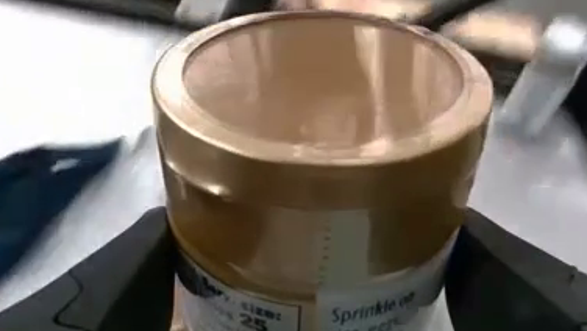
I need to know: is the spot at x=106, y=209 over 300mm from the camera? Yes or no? yes
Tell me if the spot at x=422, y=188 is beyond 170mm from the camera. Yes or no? no
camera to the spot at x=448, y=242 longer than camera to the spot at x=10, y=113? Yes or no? no
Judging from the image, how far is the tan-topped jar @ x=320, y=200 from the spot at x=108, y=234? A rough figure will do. 333mm
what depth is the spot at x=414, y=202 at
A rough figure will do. 72mm
